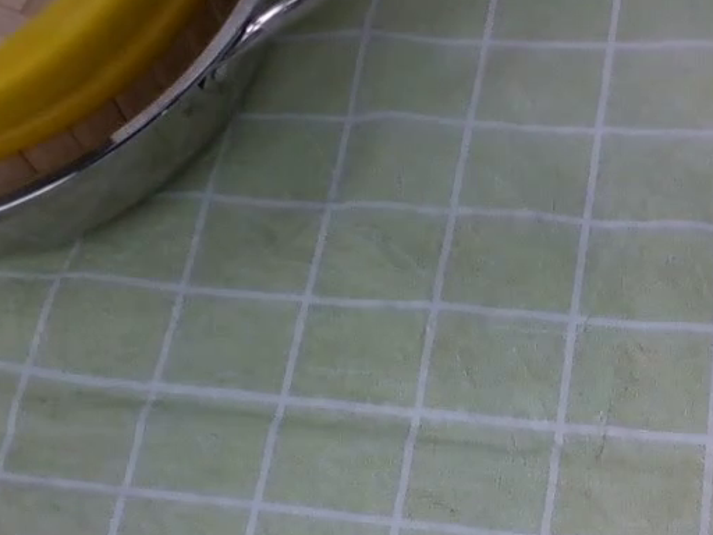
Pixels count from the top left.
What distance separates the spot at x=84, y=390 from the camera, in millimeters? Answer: 457
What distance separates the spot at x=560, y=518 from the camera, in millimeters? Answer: 399
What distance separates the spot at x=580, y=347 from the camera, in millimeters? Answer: 428
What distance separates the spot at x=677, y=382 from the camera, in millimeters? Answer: 415
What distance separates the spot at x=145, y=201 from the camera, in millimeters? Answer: 493
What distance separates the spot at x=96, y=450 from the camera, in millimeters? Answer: 444
